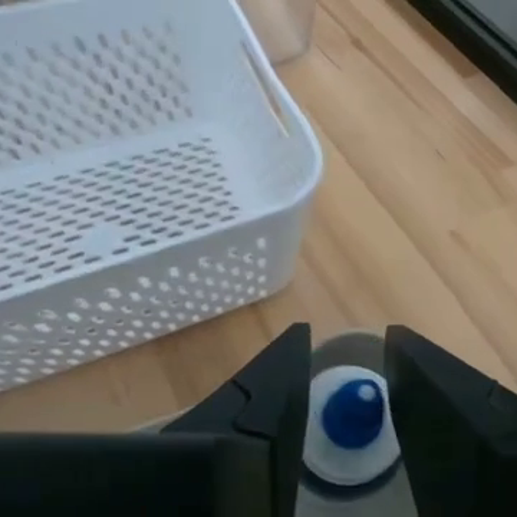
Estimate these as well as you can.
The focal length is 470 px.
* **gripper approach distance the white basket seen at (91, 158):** 7.1 inches
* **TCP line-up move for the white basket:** 5.5 inches to the left and 0.6 inches up
